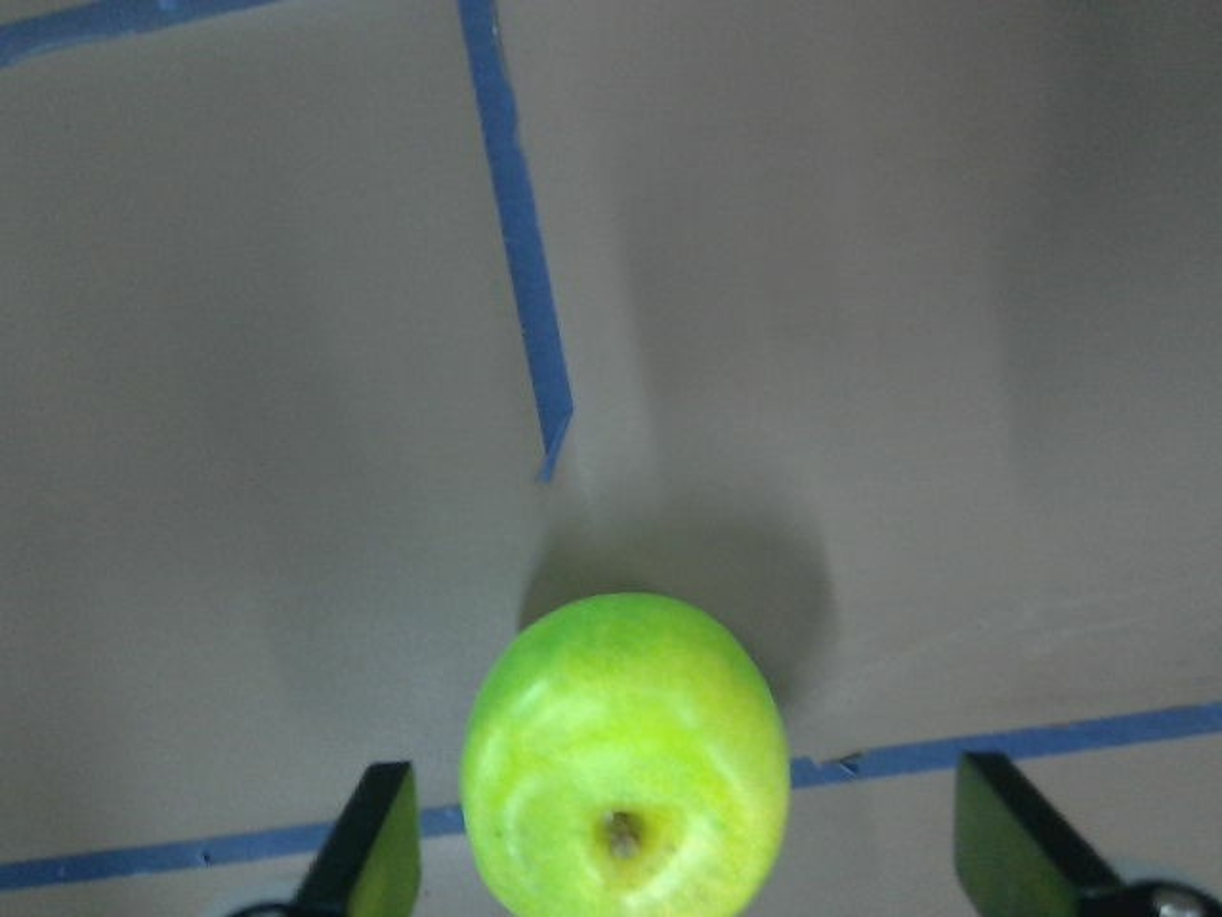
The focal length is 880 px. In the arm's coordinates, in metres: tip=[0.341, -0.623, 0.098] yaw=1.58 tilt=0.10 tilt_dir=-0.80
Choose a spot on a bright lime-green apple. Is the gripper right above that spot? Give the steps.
Bright lime-green apple: at (625, 755)
Going straight down, the gripper lands at: (682, 681)
Offset right in the image ≈ -0.013 m
Offset up in the image ≈ -0.015 m
Image right, in the arm's axes = (cos(yaw), sin(yaw)) = (cos(1.58), sin(1.58)) = (-0.009, 1.000)
Image up, in the arm's axes = (-sin(yaw), cos(yaw)) = (-1.000, -0.009)
Move = offset right × image right + offset up × image up = -0.013 × (-0.009, 1.000) + (-0.015) × (-1.000, -0.009) = (0.015, -0.013) m
New position = tip + move = (0.341, -0.623) + (0.015, -0.013) = (0.356, -0.636) m
Distance to move = √(0.015² + (-0.013)²) = 0.01985 m
Lined up (within 0.02 m)? 0.01985 < 0.02, so yes
